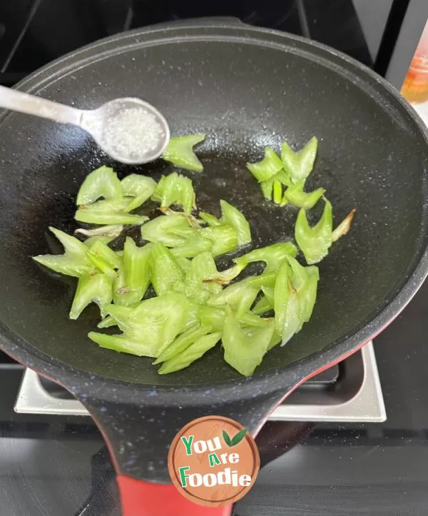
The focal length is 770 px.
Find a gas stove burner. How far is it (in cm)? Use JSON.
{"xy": [302, 405], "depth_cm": 51.5}
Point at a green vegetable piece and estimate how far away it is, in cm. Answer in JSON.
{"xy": [148, 326], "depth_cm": 50.3}
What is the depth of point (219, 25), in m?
0.590
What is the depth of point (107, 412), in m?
0.447
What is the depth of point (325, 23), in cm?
63.0
